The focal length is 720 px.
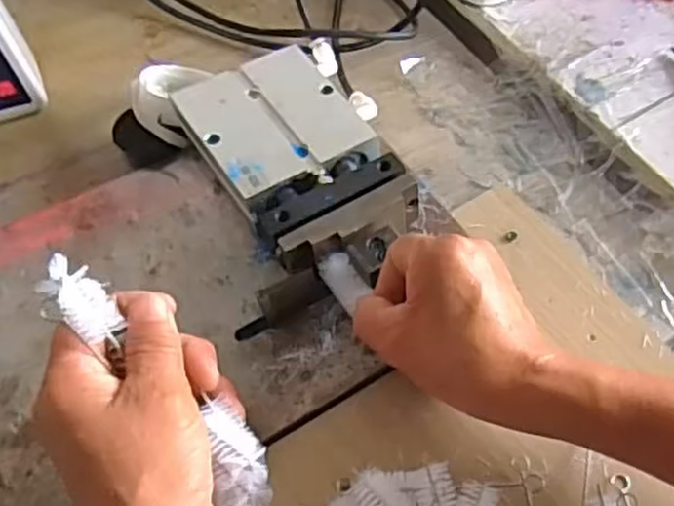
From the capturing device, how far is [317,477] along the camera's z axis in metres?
0.41

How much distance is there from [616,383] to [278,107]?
0.31 metres

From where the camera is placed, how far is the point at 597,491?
36.4 cm

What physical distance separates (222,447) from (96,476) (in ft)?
0.19

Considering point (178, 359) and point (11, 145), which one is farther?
point (11, 145)

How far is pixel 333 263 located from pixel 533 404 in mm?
172

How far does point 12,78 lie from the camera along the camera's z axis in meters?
0.60

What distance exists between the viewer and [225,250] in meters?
0.51

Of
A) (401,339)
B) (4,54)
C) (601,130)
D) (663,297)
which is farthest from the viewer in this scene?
(4,54)

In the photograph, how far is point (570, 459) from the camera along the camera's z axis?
38.7 cm

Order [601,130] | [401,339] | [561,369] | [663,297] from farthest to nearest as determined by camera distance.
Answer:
[601,130]
[663,297]
[401,339]
[561,369]

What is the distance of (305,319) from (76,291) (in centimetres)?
13.7

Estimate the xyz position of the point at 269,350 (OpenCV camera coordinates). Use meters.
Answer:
(-0.036, 0.061, 0.457)

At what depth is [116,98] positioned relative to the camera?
2.074ft

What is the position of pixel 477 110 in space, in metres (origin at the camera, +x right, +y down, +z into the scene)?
(0.115, -0.113, 0.576)

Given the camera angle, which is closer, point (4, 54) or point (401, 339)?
point (401, 339)

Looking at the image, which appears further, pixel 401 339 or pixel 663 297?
pixel 663 297

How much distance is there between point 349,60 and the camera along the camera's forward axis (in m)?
0.62

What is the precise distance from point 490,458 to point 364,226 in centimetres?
16.1

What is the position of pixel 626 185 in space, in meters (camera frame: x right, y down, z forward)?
(0.211, -0.050, 0.499)

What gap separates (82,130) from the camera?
61.3 cm

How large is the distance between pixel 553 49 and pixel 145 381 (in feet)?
1.35

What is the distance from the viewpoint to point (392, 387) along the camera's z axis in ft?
1.41
